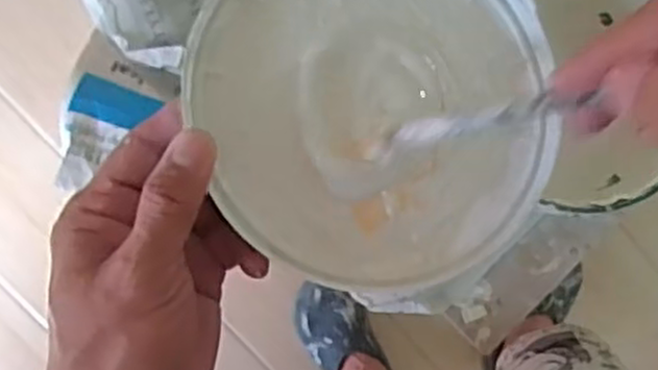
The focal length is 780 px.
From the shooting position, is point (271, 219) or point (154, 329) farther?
point (271, 219)

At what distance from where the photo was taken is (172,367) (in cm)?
34.0

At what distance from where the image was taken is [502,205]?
1.231 ft

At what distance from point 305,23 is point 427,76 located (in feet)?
0.201

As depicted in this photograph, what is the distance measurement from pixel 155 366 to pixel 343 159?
0.397ft

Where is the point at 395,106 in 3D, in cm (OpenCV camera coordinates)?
(3.3, -3.6, 36.9)

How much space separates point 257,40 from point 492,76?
11.4cm

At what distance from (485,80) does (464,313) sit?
0.359 metres

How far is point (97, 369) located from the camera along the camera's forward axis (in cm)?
32.4

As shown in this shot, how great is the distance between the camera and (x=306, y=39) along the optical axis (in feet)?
1.217

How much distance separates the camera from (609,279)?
4.266 ft

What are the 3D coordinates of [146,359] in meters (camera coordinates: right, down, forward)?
(-0.073, 0.072, 0.328)

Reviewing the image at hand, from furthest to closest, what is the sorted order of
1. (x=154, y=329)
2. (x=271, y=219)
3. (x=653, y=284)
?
(x=653, y=284) → (x=271, y=219) → (x=154, y=329)

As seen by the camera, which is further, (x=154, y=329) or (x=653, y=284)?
(x=653, y=284)

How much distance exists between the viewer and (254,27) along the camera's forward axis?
0.369 m

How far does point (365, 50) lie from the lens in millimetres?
368

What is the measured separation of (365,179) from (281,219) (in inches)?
1.68

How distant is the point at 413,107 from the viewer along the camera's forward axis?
0.371 metres

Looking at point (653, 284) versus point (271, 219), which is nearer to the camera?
point (271, 219)

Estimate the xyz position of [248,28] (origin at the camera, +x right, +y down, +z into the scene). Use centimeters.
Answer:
(-3.4, -7.0, 36.8)

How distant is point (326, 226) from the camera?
36.7 centimetres

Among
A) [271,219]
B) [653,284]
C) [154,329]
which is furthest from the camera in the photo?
[653,284]

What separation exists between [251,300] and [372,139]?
966 mm
